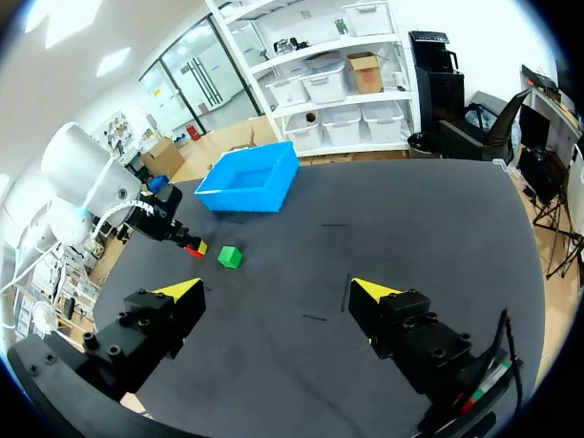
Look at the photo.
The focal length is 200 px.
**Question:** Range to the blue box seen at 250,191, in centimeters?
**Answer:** The blue box seen at 250,191 sits about 38.1 centimetres away.

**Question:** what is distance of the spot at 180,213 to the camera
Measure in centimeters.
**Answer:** Somewhere near 57.4 centimetres.

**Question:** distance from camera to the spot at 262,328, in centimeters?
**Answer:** The depth is 26.5 centimetres.

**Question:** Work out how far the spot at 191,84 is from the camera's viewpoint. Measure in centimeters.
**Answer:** Approximately 296.4 centimetres.

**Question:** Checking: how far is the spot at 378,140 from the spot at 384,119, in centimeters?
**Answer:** Roughly 18.6 centimetres.

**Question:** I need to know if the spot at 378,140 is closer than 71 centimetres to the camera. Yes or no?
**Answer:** No.

